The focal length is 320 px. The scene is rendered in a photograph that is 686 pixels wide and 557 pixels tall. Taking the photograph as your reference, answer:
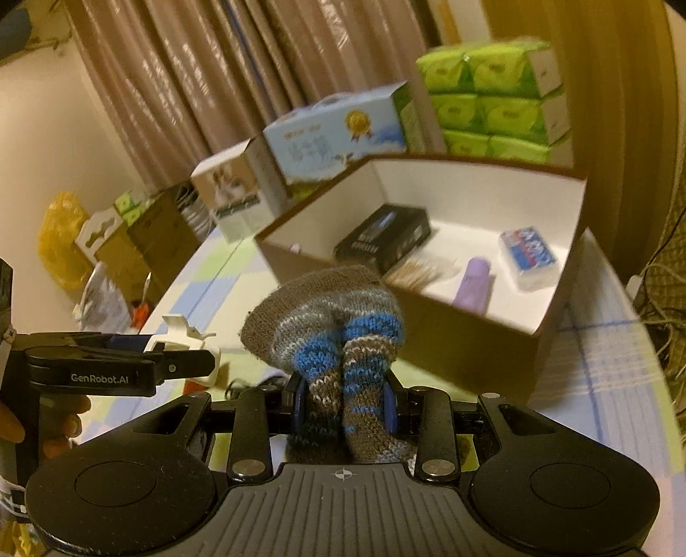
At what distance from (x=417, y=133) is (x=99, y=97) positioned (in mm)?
2050

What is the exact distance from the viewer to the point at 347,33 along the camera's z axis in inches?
41.85

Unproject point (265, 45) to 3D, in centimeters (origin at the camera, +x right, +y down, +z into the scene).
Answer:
(-34.4, -105.5, 115.4)

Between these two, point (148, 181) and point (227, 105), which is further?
point (148, 181)

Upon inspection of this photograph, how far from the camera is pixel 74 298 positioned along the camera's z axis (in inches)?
51.30

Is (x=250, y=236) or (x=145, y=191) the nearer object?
(x=250, y=236)

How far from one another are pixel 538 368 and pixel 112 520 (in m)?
0.271

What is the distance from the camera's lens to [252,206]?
25.57 inches

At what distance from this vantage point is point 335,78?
124.8cm

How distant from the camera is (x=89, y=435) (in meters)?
0.379

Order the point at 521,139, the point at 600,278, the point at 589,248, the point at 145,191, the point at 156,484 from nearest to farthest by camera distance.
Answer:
the point at 156,484
the point at 600,278
the point at 589,248
the point at 521,139
the point at 145,191

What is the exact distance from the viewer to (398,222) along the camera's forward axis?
44.8 cm

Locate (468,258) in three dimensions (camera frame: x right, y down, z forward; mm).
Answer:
(166, -28, 409)

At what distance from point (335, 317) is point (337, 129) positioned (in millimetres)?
489

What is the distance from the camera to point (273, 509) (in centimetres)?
4.4

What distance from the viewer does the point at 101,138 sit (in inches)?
57.72

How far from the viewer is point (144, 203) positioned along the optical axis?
131.5 cm

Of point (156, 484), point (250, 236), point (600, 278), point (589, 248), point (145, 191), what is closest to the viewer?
point (156, 484)

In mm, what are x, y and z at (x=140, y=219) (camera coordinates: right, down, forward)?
(-841, -255, 1143)

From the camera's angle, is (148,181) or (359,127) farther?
(148,181)

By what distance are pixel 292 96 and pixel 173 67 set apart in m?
0.701

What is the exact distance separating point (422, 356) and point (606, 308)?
22.4 cm

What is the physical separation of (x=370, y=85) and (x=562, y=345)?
130.8 cm
